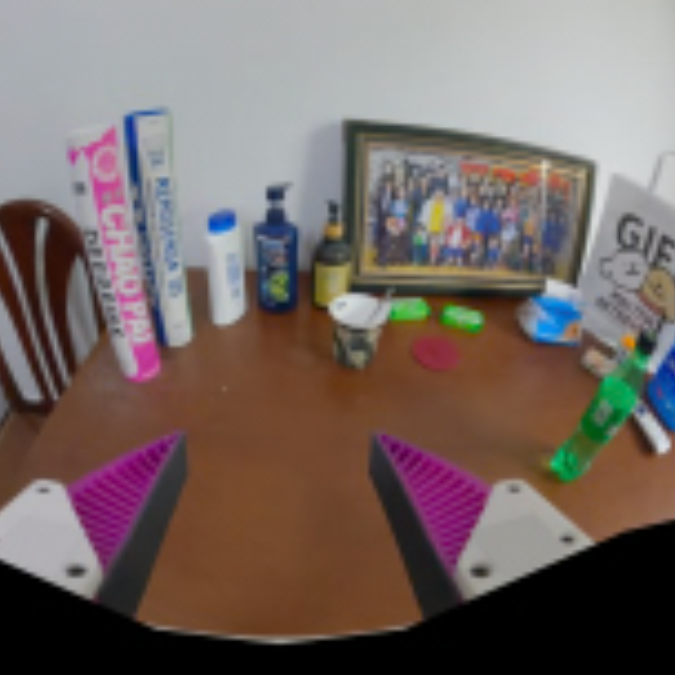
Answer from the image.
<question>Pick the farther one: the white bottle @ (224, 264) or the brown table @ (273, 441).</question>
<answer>The white bottle</answer>
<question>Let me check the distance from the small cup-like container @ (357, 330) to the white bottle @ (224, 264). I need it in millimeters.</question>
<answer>About 253 millimeters</answer>
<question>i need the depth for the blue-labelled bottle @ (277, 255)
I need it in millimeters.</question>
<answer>About 667 millimeters</answer>
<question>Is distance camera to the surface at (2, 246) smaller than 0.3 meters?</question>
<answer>Nope</answer>
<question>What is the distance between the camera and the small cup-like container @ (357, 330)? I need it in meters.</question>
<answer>About 0.585 meters</answer>
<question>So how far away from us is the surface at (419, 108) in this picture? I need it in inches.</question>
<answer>About 27.0 inches</answer>
